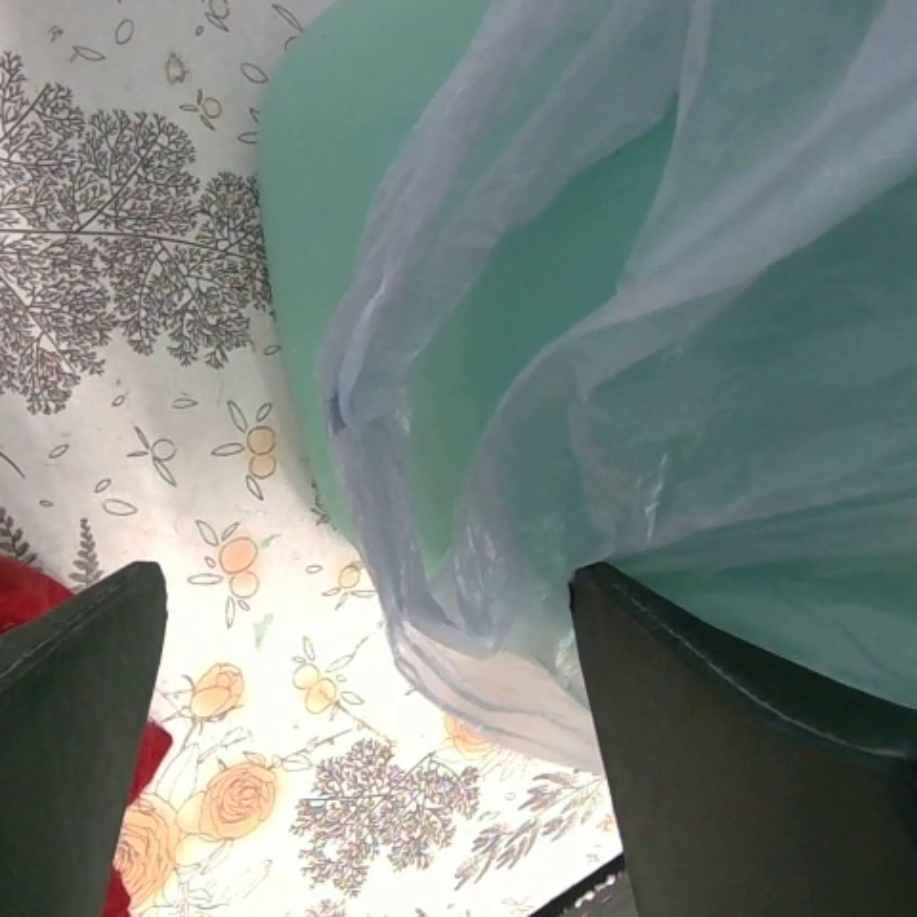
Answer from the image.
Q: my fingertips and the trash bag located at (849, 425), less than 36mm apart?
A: No
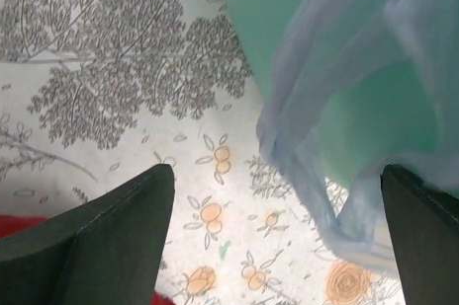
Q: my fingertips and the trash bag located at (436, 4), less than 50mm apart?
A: No
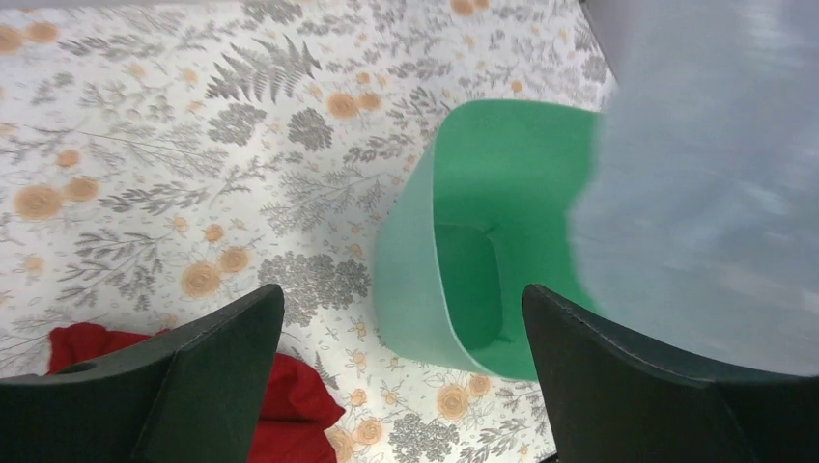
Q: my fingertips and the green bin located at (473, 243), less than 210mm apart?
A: No
